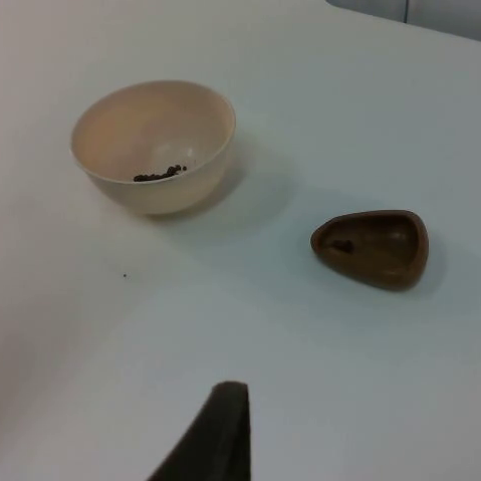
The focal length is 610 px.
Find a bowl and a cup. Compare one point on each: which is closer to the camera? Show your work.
Bowl: at (154, 147), depth ≈ 61.1 cm
Cup: at (372, 247), depth ≈ 51.4 cm
Compare the depths: 51.4 < 61.1
Closer to the camera: cup
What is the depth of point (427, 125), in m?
0.631
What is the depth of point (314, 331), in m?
0.470
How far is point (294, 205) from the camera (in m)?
0.565
